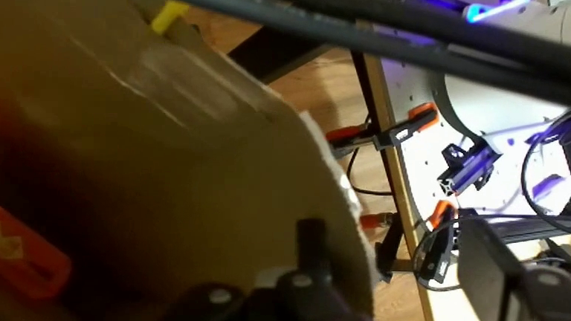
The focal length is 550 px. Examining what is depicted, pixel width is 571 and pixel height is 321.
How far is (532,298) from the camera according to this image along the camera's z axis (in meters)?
0.117

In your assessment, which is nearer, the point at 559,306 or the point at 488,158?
the point at 559,306

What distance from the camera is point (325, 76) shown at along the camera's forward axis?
1.589 m

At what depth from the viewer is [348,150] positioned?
679 mm

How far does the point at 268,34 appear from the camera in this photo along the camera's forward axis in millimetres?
931

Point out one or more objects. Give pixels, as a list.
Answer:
- bag [117,143]

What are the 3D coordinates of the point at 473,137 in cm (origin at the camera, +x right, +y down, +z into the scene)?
(23.7, -2.9, 68.3)

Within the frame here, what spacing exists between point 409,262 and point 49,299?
47.4 centimetres

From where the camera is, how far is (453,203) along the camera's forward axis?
2.186 ft

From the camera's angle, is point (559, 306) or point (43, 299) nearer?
point (559, 306)

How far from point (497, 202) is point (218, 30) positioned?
0.966 m

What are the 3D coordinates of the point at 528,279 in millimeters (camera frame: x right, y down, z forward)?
(57, 28, 125)

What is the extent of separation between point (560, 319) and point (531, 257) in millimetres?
717

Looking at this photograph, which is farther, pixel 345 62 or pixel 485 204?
pixel 345 62

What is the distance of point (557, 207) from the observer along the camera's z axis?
2.458ft

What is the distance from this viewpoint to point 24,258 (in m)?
0.275

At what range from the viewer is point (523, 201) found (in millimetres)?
728

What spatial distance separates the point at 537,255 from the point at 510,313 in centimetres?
69.7
